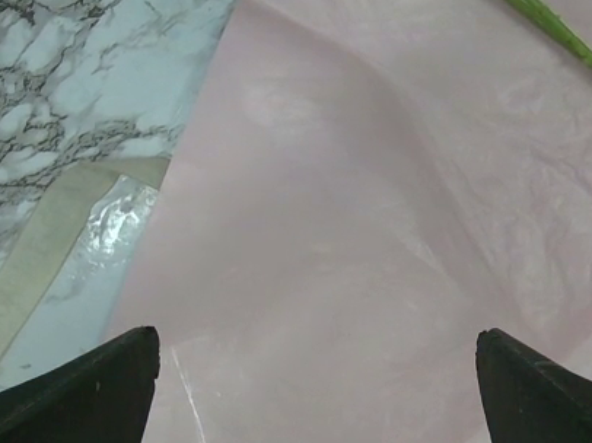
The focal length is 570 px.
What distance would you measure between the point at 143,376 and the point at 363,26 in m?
0.22

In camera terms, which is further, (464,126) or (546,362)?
(464,126)

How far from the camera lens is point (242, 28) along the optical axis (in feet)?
0.98

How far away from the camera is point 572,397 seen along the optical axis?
0.298ft

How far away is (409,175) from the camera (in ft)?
1.02

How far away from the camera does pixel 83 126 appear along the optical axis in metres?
0.31

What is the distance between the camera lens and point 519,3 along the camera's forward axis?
0.29m

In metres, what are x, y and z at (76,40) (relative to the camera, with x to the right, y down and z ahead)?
(-0.109, -0.090, 0.300)

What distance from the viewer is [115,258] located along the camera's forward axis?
1.043ft

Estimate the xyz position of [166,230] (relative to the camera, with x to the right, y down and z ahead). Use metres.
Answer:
(-0.069, 0.006, 0.316)

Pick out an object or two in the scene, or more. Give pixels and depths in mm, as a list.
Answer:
- cream ribbon [29, 277]: 317 mm

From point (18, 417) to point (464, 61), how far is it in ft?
0.90

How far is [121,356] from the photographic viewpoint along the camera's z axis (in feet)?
0.42

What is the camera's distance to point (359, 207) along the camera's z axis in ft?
1.03

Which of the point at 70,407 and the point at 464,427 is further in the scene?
the point at 464,427

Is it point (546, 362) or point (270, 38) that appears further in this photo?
point (270, 38)

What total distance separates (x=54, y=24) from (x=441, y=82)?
197 mm

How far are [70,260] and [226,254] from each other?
84 mm
